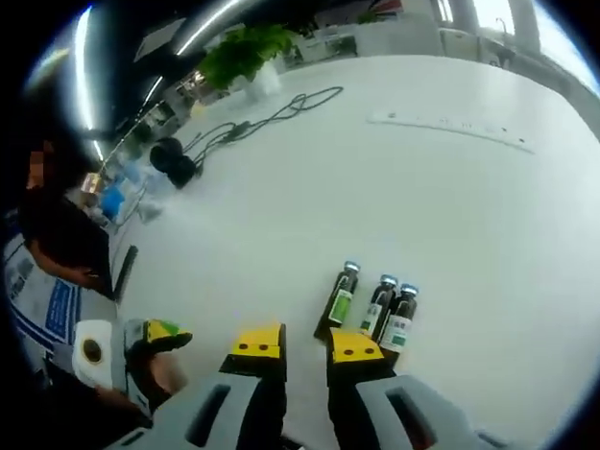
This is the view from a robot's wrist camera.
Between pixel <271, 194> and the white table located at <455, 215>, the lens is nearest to the white table located at <455, 215>.
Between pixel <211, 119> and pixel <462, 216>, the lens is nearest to pixel <462, 216>.
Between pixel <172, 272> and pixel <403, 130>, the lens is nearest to pixel <403, 130>.
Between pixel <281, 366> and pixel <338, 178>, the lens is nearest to pixel <281, 366>.
